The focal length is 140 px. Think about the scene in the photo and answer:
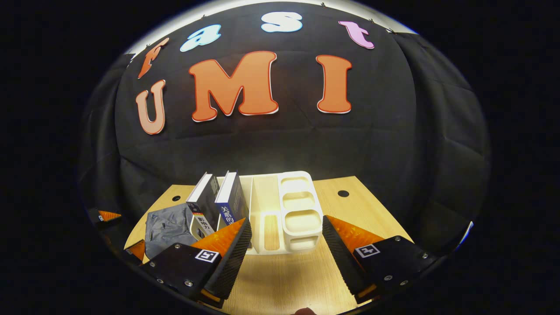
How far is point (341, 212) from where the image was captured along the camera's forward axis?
18.11 inches

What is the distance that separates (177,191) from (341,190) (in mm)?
869

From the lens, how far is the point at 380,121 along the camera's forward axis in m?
0.509

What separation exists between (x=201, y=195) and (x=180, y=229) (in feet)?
0.879

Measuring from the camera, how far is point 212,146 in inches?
21.70

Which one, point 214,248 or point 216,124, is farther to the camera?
point 216,124

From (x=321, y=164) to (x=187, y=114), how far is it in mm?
645

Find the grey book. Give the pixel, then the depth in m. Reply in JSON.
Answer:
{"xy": [204, 201], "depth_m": 0.284}

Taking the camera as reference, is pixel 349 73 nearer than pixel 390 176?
Yes

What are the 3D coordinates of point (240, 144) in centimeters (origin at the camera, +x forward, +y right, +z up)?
(55.5, -16.8, 7.7)

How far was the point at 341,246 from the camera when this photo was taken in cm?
8.0

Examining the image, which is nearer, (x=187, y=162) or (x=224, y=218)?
(x=224, y=218)

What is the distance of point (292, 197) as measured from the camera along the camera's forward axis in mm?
376

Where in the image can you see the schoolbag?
[168, 229]

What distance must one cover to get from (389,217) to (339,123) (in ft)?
1.568

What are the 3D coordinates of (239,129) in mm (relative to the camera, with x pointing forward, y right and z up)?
(516, -165, 139)

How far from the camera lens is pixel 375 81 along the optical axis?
41.4 centimetres

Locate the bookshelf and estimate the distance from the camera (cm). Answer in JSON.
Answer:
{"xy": [297, 210], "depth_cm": 32.6}

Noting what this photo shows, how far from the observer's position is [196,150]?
0.557m

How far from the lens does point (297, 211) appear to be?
325mm
